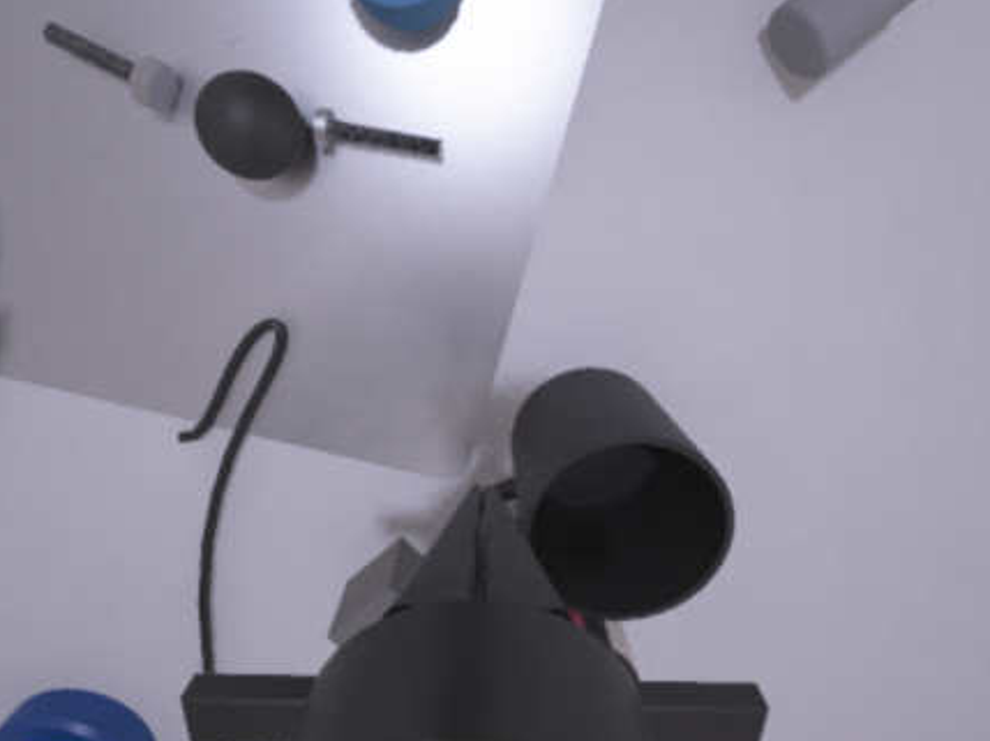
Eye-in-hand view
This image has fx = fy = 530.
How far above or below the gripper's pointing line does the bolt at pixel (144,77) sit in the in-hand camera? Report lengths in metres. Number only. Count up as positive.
+0.132
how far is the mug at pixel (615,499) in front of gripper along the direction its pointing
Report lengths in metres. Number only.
0.101
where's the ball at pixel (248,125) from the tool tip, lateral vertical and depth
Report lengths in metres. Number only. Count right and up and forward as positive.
(-0.085, +0.113, +0.070)
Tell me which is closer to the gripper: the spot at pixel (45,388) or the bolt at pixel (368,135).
bolt at pixel (368,135)
